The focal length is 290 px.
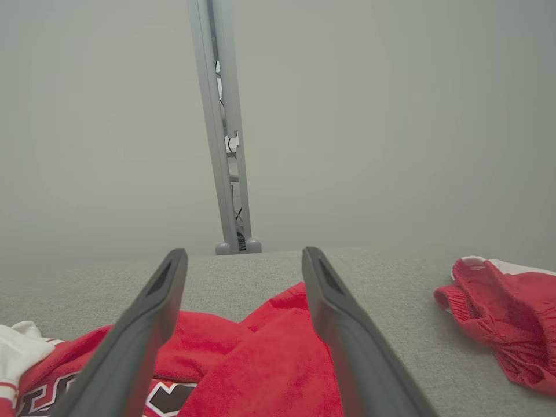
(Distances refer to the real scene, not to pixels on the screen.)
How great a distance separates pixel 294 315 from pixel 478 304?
0.140 meters

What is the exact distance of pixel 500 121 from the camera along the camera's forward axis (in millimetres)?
614

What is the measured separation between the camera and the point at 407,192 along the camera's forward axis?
66.6cm

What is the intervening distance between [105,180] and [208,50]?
35.7 centimetres

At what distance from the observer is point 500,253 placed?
732 mm

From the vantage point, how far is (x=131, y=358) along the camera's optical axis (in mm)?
59

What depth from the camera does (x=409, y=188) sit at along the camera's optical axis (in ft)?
2.174

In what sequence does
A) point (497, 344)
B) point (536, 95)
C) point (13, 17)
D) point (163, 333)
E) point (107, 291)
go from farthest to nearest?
point (536, 95) > point (13, 17) > point (107, 291) > point (497, 344) > point (163, 333)

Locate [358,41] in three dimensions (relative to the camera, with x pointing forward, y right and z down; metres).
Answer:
(0.548, 0.148, -0.311)

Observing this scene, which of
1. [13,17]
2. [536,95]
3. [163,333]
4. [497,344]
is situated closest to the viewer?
[163,333]

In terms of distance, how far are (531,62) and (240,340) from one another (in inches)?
28.49

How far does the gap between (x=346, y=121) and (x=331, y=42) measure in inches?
5.94

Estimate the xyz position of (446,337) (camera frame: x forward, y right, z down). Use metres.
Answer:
(0.239, 0.131, 0.101)

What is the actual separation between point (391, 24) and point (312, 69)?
15.7cm

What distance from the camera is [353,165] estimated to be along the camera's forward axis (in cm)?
63.8

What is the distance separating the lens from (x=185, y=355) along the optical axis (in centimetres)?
19.6

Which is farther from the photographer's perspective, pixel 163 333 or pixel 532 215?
pixel 532 215

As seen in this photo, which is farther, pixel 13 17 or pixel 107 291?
pixel 13 17

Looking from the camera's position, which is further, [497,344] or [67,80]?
[67,80]

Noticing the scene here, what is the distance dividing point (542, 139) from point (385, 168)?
31.6 centimetres

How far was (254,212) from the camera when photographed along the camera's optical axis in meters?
0.673

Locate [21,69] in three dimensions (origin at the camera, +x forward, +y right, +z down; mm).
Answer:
(497, -513, -281)

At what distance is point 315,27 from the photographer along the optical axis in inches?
21.07
